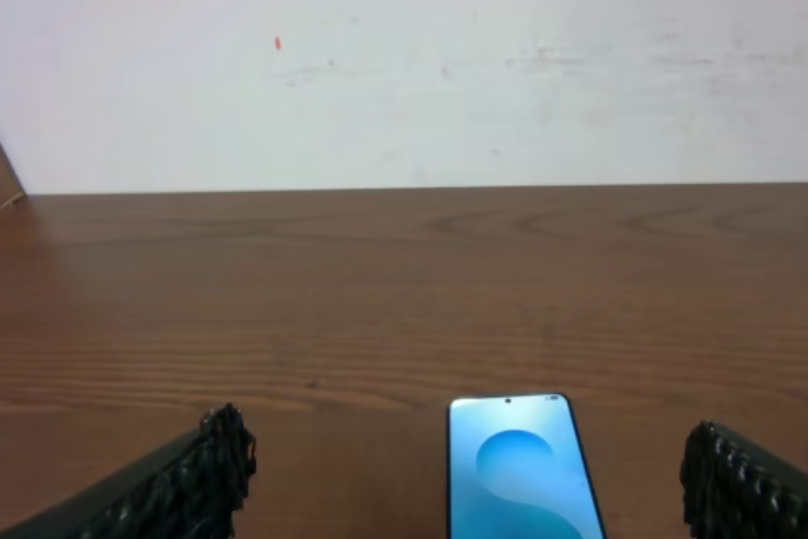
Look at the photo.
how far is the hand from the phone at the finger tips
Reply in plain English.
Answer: I'd put it at 18.2 centimetres.
